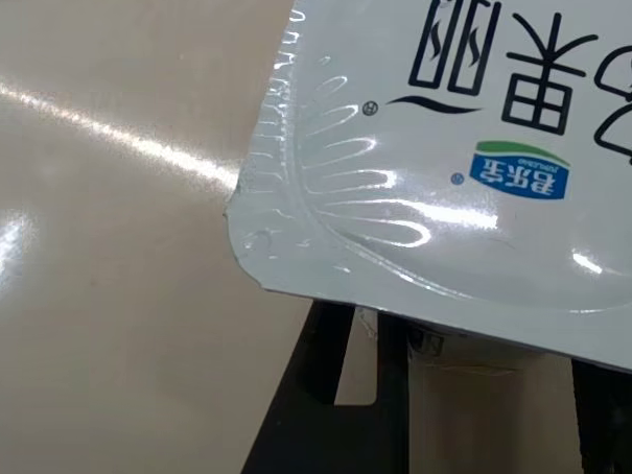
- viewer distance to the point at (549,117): 8 cm
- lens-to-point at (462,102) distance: 8 cm
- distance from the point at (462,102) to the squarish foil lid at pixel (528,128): 1 cm
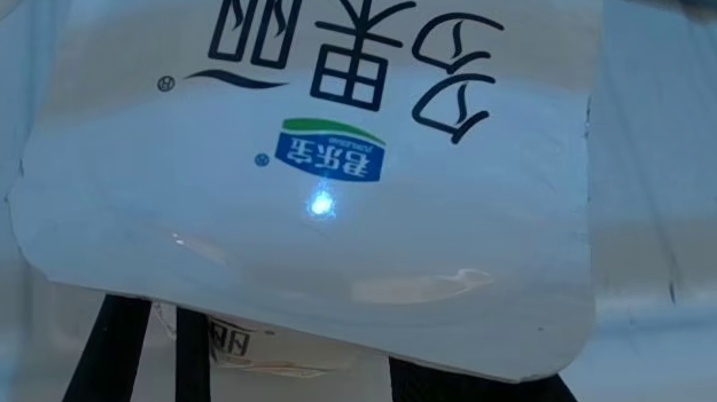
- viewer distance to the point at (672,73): 18 cm
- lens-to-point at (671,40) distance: 18 cm
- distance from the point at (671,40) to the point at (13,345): 16 cm
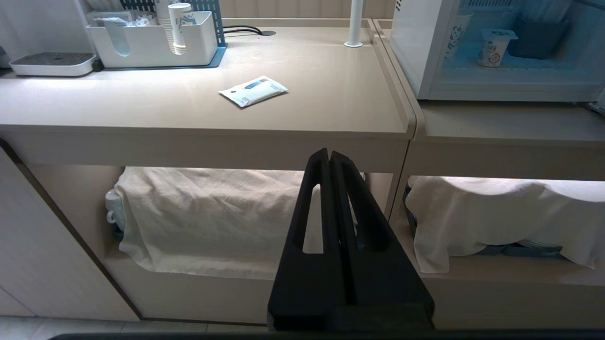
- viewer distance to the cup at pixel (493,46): 61 cm
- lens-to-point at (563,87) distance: 59 cm
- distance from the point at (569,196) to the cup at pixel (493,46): 46 cm
